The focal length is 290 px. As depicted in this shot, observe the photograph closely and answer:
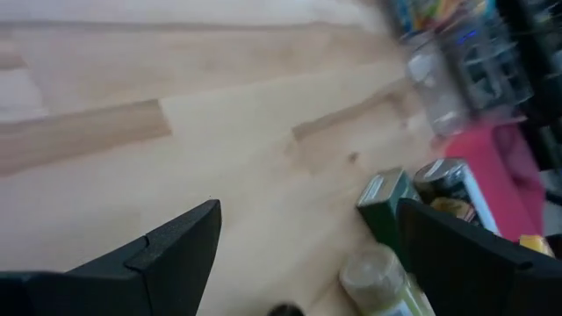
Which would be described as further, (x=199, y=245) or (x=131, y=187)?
(x=131, y=187)

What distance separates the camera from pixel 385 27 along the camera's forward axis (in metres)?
0.438

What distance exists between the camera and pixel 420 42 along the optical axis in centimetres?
45.5

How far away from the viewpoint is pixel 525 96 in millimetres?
549

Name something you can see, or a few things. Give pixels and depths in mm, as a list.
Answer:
- herb jar (385, 281): 190 mm

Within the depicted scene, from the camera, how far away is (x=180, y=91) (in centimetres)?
17.7

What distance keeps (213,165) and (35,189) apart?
8.5 centimetres

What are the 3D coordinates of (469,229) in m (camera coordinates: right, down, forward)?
(0.051, 0.019, 0.077)

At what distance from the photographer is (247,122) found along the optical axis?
20.5 cm

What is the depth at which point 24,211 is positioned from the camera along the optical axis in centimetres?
11.5

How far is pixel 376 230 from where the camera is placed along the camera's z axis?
257mm

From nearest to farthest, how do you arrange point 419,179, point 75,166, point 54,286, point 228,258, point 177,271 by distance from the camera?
point 54,286 → point 177,271 → point 75,166 → point 228,258 → point 419,179

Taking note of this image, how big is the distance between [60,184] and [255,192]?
0.106m

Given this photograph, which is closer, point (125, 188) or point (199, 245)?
point (199, 245)

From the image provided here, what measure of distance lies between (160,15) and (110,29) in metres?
0.036

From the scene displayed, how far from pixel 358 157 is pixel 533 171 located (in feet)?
1.741

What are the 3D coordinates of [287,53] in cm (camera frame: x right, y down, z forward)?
(0.4, -9.8, 25.9)

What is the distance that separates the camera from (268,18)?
0.837ft
